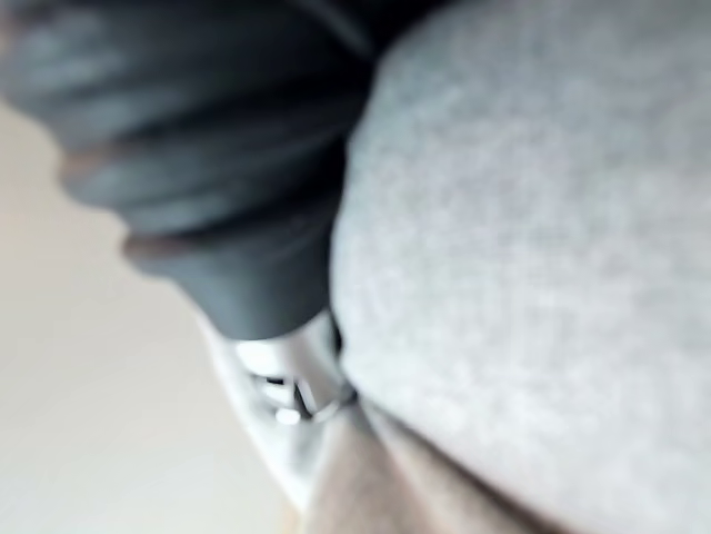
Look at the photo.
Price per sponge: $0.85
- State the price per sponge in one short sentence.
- Each sponge costs $0.85.
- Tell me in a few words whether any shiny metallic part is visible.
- Yes, there is one.
- how far between the cushion at (532, 224) and the spot at pixel (400, 428)
A rough figure will do. Tell me briefly.
- 0.05 m
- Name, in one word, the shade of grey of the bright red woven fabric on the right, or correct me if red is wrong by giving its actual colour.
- Grey
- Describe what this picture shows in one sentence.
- A blurry close-up shows a dark, ribbed object with a shiny metallic end beside a large, pale grey fabric-covered shape, with a plain light surface on the left.
